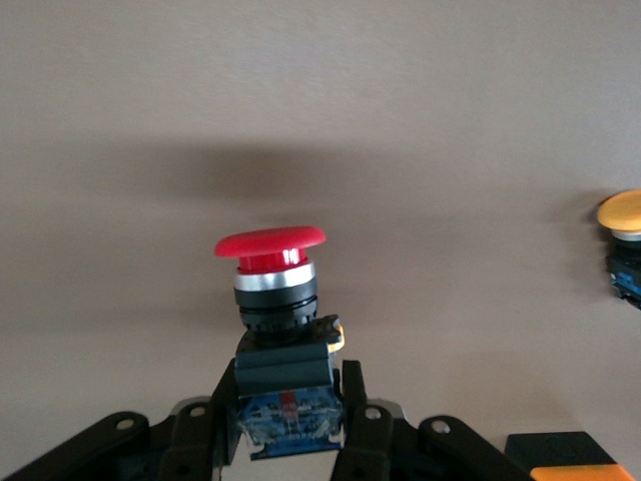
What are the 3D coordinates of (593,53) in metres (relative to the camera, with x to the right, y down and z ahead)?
(0.159, -0.110, 0.225)

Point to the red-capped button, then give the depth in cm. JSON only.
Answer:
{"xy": [271, 246], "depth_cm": 13.2}

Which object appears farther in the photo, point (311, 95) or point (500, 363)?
point (500, 363)

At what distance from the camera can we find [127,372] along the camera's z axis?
0.257m

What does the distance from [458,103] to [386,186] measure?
0.208 feet

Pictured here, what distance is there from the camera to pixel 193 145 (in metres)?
0.218

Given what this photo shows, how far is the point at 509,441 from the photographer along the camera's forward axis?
31.0 cm

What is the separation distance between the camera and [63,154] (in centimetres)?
21.3

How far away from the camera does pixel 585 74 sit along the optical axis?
228 millimetres

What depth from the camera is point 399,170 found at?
23.5 centimetres

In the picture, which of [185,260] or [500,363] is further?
[500,363]

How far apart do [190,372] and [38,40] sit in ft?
0.688

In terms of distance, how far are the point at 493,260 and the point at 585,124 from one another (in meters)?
0.100

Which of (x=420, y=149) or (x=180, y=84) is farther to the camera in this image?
(x=420, y=149)

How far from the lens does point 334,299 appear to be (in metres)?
0.257

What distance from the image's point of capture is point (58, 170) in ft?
0.705

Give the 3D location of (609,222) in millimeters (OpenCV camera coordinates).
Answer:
(179, -12, 240)

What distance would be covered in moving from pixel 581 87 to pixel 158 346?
0.310 metres
